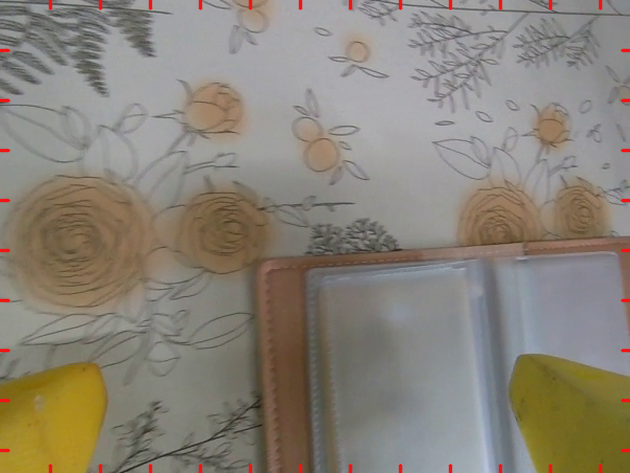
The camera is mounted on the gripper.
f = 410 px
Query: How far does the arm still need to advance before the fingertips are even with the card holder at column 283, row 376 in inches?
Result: 0.9
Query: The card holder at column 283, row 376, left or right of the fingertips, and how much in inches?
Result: left 0.3
